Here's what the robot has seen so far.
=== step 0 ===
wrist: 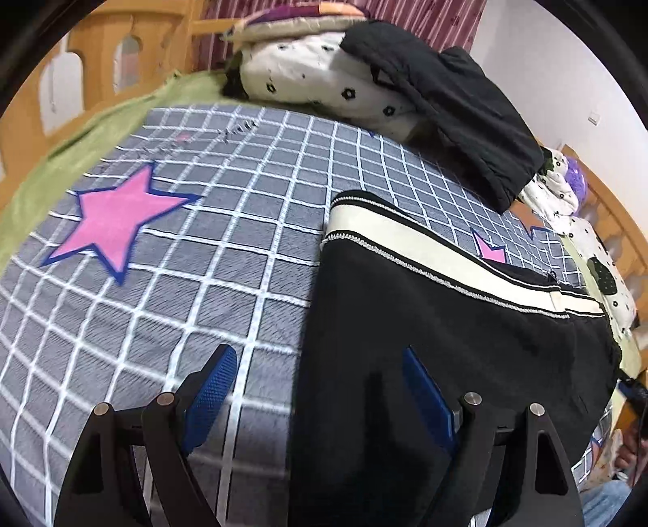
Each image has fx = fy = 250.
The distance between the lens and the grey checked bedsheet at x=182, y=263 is 7 in.
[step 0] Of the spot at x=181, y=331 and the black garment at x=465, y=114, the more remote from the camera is the black garment at x=465, y=114.
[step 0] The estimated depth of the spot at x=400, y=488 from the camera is 4 in.
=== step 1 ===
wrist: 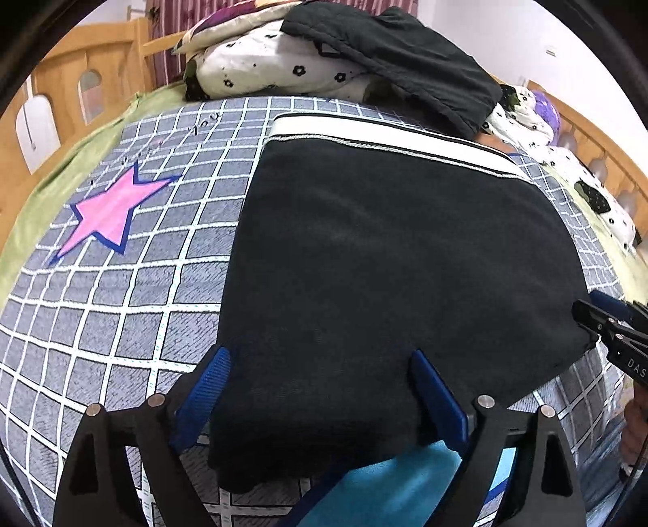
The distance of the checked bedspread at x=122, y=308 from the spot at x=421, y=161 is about 11 in.
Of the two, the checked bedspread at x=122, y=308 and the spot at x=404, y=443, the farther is the checked bedspread at x=122, y=308.
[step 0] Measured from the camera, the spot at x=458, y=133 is 13 in away.
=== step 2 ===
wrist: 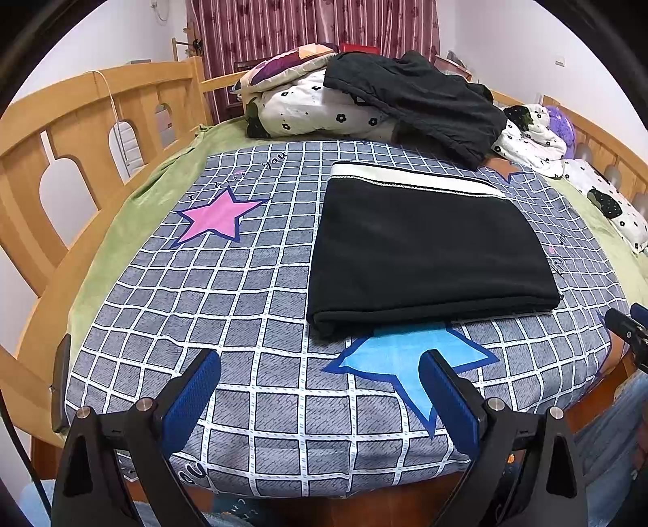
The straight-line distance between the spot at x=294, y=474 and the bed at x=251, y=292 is 8 in.
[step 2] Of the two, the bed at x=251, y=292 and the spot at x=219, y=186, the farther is the spot at x=219, y=186.
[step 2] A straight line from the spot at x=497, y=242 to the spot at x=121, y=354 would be 19 in long.
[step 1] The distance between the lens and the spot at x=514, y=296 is 5 in.
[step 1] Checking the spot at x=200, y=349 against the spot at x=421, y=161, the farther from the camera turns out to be the spot at x=421, y=161.
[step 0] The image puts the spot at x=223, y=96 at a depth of 18 in.
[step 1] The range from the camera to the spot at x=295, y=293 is 5 in.
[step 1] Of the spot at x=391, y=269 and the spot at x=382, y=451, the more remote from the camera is the spot at x=391, y=269.
